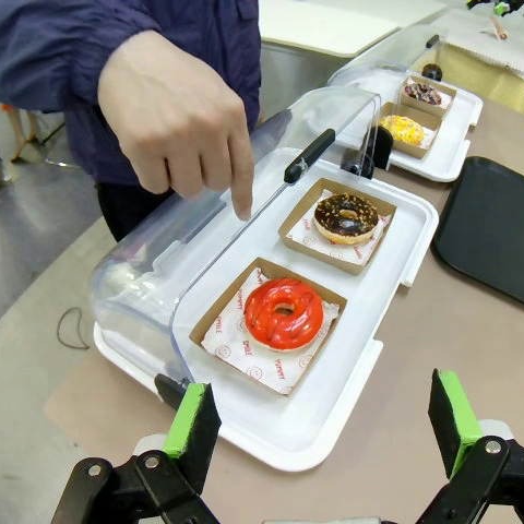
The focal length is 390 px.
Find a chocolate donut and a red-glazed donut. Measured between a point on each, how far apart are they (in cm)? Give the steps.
Chocolate donut: pixel (347, 218), depth ≈ 56.0 cm
Red-glazed donut: pixel (284, 316), depth ≈ 44.3 cm
Offset in the image plane ≈ 15.6 cm
Depth offset = 56.0 − 44.3 = 11.7 cm
Total distance = √(offset in the image plane² + depth offset²) = √(15.6² + 11.7²) = 19.5 cm
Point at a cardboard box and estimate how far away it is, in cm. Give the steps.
Pixel: (308, 201)
Edge pixels: (294, 207), (381, 243)
Apparent span = √((381 − 294)² + (243 − 207)²) = 94 px
Actual span ≈ 13.8 cm
Distance = focal length × actual span / apparent span = 390 × 13.8 / 94 = 57.3 cm
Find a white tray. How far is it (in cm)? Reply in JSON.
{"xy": [290, 431], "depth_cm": 39.7}
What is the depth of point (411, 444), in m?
0.40
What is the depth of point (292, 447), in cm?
38.6
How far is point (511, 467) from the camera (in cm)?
8.8
